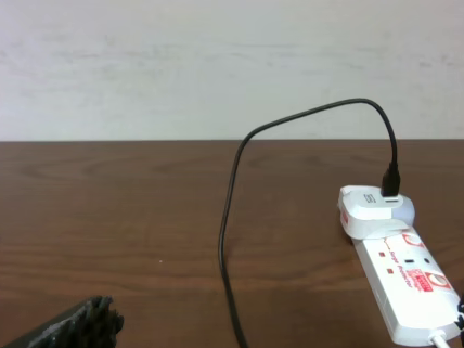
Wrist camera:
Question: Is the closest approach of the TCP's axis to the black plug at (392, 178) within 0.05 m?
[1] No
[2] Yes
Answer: 1

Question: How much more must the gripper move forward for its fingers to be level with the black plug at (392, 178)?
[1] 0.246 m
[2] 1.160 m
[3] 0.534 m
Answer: 1

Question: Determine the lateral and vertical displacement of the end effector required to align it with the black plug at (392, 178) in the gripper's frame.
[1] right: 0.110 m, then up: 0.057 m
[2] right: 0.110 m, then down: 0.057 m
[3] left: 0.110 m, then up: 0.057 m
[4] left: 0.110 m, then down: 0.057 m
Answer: 2

